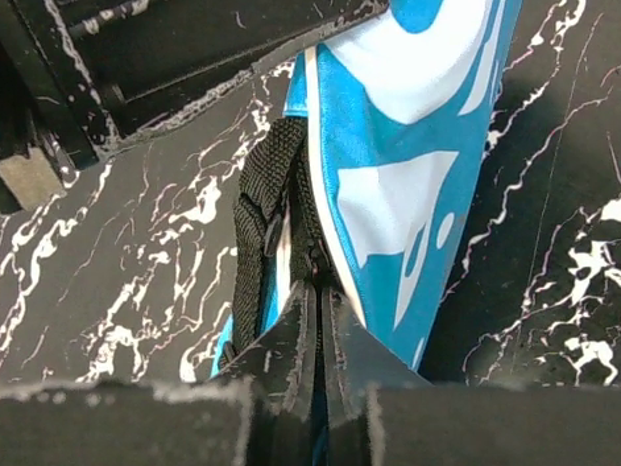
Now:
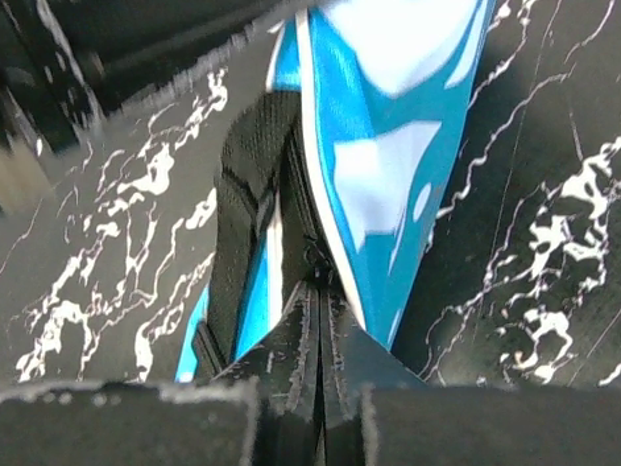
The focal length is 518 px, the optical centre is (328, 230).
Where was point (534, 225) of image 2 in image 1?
[573, 250]
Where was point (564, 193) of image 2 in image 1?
[604, 217]
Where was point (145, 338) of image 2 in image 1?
[190, 362]
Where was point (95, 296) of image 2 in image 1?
[145, 321]
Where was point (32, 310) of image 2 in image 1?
[88, 334]
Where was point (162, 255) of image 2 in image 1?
[208, 282]
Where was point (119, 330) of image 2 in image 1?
[166, 354]
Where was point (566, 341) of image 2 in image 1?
[610, 371]
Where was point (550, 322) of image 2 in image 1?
[593, 351]
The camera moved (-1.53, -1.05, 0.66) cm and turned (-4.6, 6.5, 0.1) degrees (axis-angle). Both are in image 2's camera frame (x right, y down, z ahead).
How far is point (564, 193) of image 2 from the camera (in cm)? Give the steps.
Same point in image 1: (604, 217)
Lens distortion: small
Corrected for the turn = (604, 217) rotated by (4.6, -6.5, -0.1) degrees = (534, 177)
Disparity in x = 534 - 564 = -30 px
Pixels from centre = 534 - 328 = 206 px
Depth = (focal length · move right - pixels from centre · move ahead) / disparity = (518 · (-1.53) - 206 · 0.66) / (-30) = (-792.54 - 135.96) / (-30) = -928.5 / (-30) = 30.9 cm
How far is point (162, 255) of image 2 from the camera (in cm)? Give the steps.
Same point in image 1: (208, 282)
Lens distortion: small
Corrected for the turn = (208, 282) rotated by (4.6, -6.5, -0.1) degrees = (145, 242)
Disparity in x = 145 - 162 = -17 px
Pixels from centre = 145 - 328 = -183 px
Depth = (focal length · move right - pixels from centre · move ahead) / disparity = (518 · (-1.53) - (-183) · 0.66) / (-17) = (-792.54 - (-120.78)) / (-17) = -671.76 / (-17) = 39.5 cm
